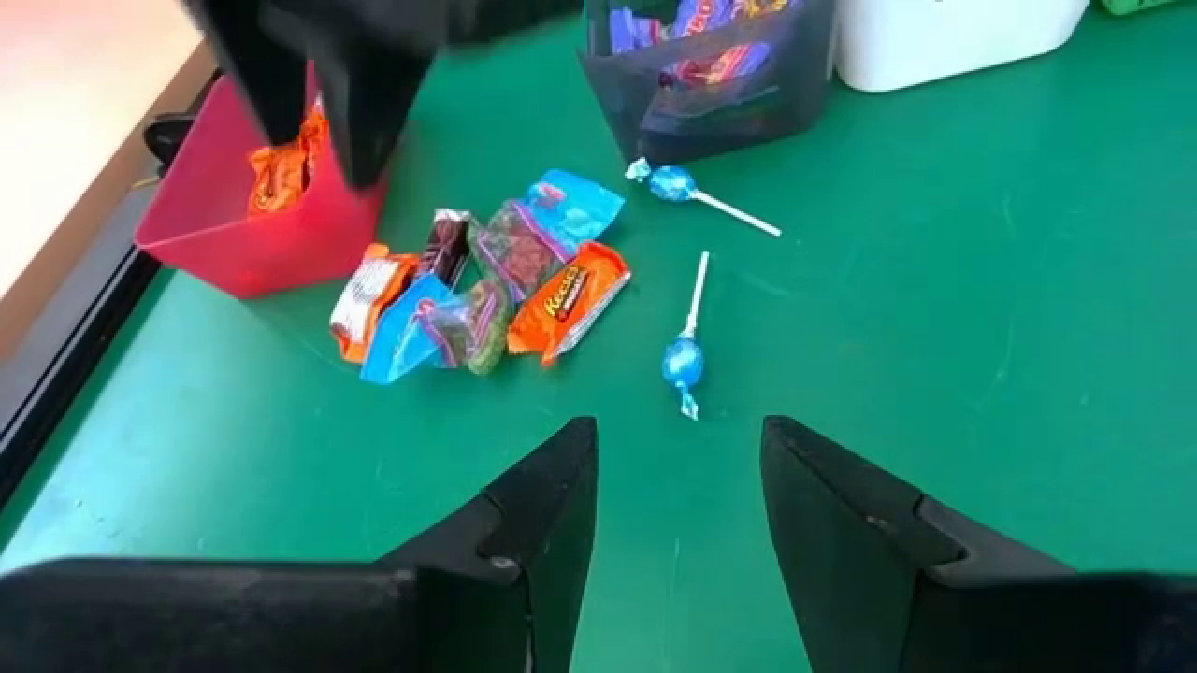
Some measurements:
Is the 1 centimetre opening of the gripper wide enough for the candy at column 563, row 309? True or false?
false

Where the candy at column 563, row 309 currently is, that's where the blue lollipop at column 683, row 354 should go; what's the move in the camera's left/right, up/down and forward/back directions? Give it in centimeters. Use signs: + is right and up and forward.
-5.6, +2.2, +3.1

